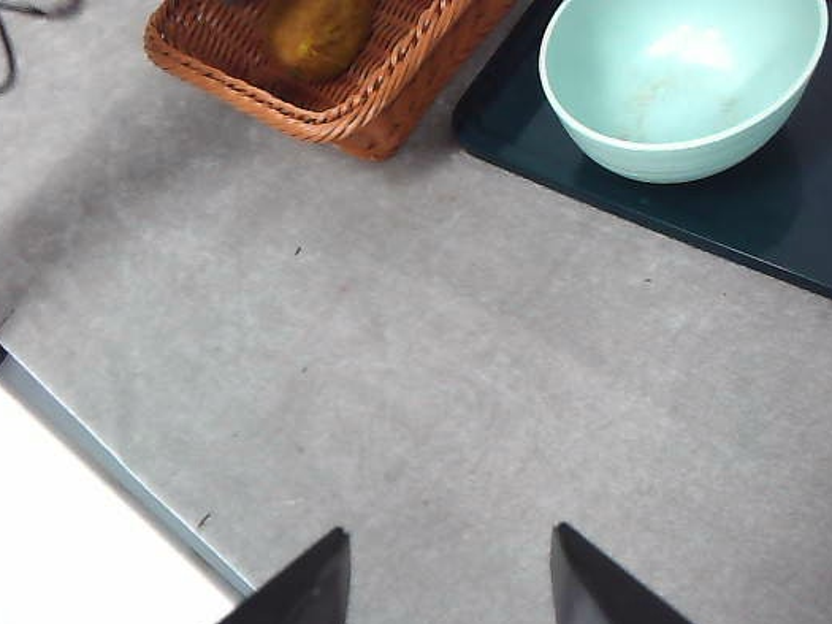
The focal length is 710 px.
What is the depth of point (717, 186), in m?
0.34
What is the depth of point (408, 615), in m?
0.31
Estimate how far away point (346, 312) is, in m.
0.39
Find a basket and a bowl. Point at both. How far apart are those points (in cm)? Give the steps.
Basket: pixel (203, 40), depth: about 45.4 cm
Bowl: pixel (667, 91), depth: about 36.7 cm
Difference in the image plane: about 27.5 cm
Depth difference = 45.4 - 36.7 = 8.7 cm
Distance = sqrt(difference in the image plane^2 + depth difference^2) = sqrt(27.5^2 + 8.7^2) = 28.8 cm
